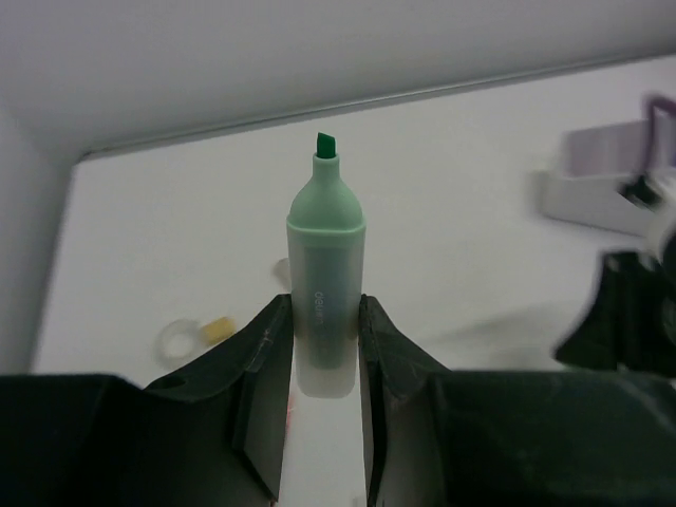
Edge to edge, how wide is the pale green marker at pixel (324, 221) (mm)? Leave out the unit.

22

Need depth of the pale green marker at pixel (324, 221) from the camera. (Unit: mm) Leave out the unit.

115

